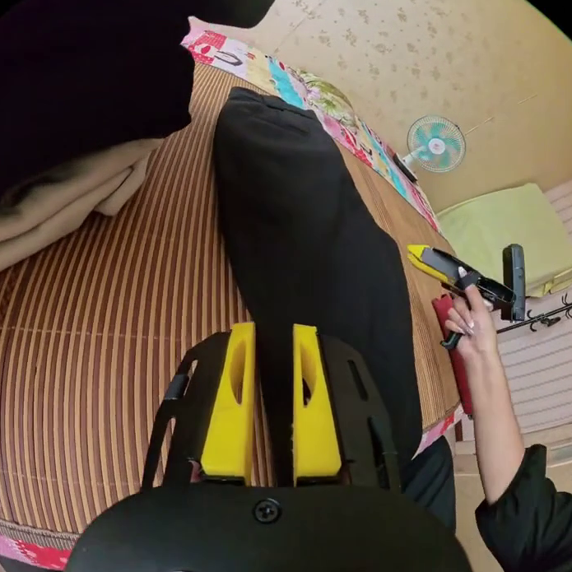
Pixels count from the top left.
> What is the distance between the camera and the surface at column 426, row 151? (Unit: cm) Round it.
Somewhere near 118 cm.
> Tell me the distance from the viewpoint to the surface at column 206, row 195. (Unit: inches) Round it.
The surface at column 206, row 195 sits about 10 in away.
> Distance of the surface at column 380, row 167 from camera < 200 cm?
yes
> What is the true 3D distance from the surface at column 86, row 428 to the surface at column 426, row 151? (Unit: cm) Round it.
Roughly 176 cm in a straight line.
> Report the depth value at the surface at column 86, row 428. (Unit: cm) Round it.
It's roughly 10 cm from the lens.
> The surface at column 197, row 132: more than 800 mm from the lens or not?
no
